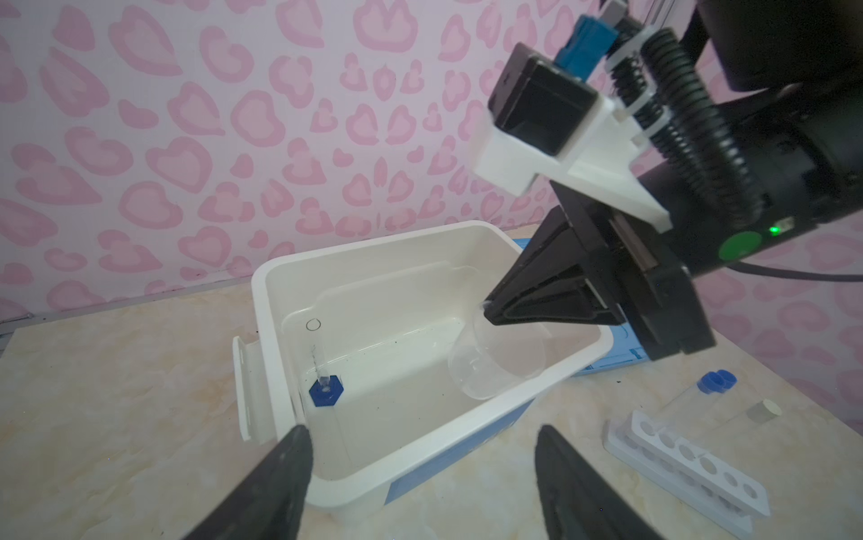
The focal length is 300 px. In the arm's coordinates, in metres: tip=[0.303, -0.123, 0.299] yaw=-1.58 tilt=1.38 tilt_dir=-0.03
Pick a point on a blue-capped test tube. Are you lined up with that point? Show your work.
Blue-capped test tube: at (687, 407)
Where the gripper would land if it went straight down: below the picture
Error right in the picture ≈ 0.326 m
Error up in the picture ≈ 0.130 m
Picture right, in the arm's axes = (cos(yaw), sin(yaw)) = (cos(-1.58), sin(-1.58)) = (-0.009, -1.000)
Picture up, in the arm's axes = (-sin(yaw), cos(yaw)) = (1.000, -0.009)
Move = error right × picture right + error up × picture up = 0.326 × (-0.009, -1.000) + 0.130 × (1.000, -0.009) = (0.127, -0.327) m
Goal = tip + move = (0.303, -0.123) + (0.127, -0.327) = (0.430, -0.450) m
Length of the move = √(0.127² + (-0.327)²) = 0.351 m
Lined up (within 0.02 m)? 0.351 ≥ 0.02, so no
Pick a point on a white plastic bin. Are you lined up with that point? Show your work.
White plastic bin: at (393, 293)
Where the gripper would land if it went straight down: below the picture
Error right in the picture ≈ -0.007 m
Error up in the picture ≈ 0.280 m
Picture right, in the arm's axes = (cos(yaw), sin(yaw)) = (cos(-1.58), sin(-1.58)) = (-0.009, -1.000)
Picture up, in the arm's axes = (-sin(yaw), cos(yaw)) = (1.000, -0.009)
Move = error right × picture right + error up × picture up = -0.007 × (-0.009, -1.000) + 0.280 × (1.000, -0.009) = (0.280, 0.004) m
Goal = tip + move = (0.303, -0.123) + (0.280, 0.004) = (0.583, -0.119) m
Length of the move = √(0.280² + 0.004²) = 0.280 m
Lined up (within 0.02 m)? 0.280 ≥ 0.02, so no
